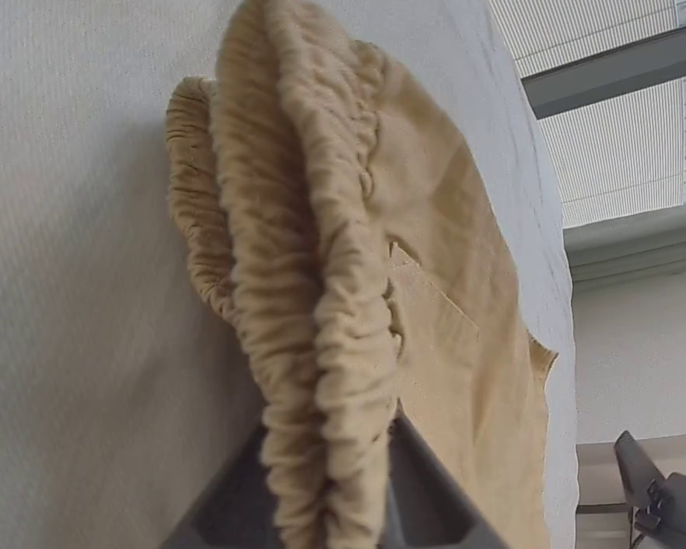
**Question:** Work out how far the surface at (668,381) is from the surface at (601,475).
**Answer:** Somewhere around 85.6 cm.

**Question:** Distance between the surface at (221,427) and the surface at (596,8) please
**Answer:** About 148.3 cm, straight-line.

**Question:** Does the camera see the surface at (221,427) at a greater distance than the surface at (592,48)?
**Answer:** no

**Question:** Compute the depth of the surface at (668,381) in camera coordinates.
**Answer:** That's 154.4 cm.

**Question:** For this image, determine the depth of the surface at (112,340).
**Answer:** Estimated at 8.7 cm.

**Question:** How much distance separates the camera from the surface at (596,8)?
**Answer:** 97.4 cm.

